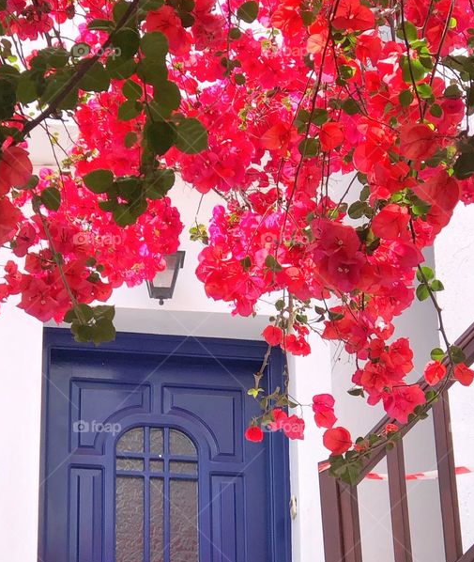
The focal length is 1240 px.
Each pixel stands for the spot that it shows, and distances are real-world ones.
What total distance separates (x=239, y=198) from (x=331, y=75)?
48.8 inches

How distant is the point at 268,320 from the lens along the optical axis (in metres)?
5.86

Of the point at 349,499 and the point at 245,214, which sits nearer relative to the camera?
the point at 245,214

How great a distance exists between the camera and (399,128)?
1965 mm

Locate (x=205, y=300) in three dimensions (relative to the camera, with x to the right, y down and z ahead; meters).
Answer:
(-0.14, 0.09, 5.64)

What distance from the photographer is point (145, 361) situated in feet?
18.8

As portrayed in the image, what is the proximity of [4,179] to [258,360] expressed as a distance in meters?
4.52

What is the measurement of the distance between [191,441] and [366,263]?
361cm

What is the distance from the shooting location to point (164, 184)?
56.7 inches

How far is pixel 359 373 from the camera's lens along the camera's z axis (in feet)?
8.61

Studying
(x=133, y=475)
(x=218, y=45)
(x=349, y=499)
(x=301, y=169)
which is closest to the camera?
(x=218, y=45)

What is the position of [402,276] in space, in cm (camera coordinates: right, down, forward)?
(30, -1, 227)

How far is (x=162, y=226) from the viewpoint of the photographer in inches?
122

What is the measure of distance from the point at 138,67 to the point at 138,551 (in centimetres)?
432

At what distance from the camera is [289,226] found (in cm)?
288

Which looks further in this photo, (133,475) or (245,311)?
(133,475)

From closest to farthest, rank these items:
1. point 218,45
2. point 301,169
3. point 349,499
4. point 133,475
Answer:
point 218,45 → point 301,169 → point 349,499 → point 133,475

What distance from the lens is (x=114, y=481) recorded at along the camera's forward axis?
17.8ft

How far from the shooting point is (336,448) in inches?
105

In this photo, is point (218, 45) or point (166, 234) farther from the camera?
point (166, 234)

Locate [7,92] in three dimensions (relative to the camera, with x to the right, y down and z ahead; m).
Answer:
(-0.23, -0.19, 1.24)

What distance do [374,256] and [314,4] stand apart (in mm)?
481

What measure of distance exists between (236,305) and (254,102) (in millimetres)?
521
